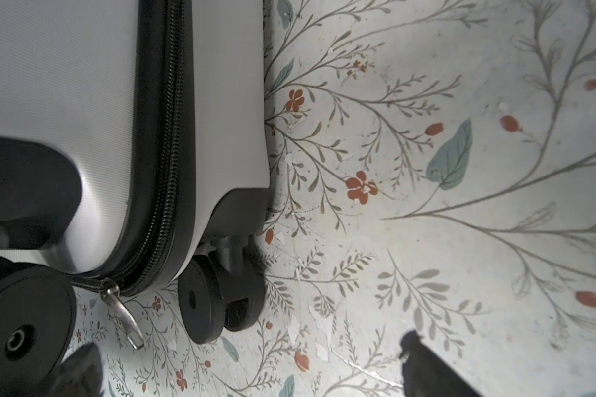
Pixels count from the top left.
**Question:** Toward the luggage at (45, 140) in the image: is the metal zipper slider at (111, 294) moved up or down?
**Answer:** Up

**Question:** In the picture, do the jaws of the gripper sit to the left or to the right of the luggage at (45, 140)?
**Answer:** Right

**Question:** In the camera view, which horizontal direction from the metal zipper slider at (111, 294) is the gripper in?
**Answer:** Right

